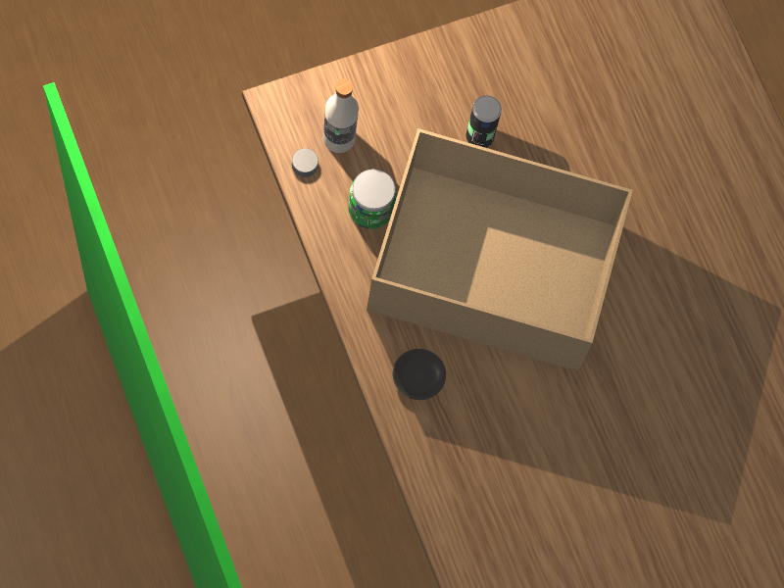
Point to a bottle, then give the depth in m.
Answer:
(341,119), 3.886 m

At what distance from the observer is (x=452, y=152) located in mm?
3907

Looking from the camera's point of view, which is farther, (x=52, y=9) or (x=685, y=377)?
(x=52, y=9)

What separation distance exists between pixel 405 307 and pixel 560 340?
0.936ft

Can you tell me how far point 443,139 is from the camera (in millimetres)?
3866

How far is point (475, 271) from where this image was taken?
396.2 centimetres

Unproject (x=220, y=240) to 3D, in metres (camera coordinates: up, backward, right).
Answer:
(0.119, -4.822, -0.384)

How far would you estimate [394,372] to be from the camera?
152.51 inches

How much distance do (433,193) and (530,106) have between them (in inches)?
10.27

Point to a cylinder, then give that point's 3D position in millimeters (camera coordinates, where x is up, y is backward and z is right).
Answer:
[305,163], at (242, -3987, -160)

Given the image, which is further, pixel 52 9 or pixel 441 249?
pixel 52 9

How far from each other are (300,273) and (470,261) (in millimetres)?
910

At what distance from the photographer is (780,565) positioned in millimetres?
3821

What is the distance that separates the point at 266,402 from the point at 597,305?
43.83 inches

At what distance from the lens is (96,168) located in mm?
4860

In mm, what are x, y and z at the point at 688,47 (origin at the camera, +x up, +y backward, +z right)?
(473, -4142, 569)

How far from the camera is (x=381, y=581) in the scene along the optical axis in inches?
180.87

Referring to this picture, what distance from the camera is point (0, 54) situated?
4936 mm
